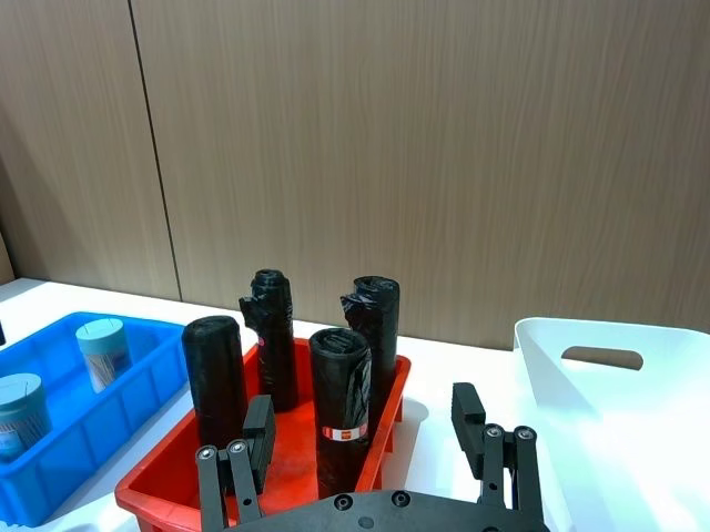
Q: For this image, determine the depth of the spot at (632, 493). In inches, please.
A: Around 15.1 in.
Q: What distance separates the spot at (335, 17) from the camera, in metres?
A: I'd estimate 0.523 m.
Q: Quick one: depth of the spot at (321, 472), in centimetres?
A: 35.5 cm or so.
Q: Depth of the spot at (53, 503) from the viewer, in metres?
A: 0.370 m, roughly.
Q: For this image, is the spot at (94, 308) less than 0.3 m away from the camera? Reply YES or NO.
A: NO
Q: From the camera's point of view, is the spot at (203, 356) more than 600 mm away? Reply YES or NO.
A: NO
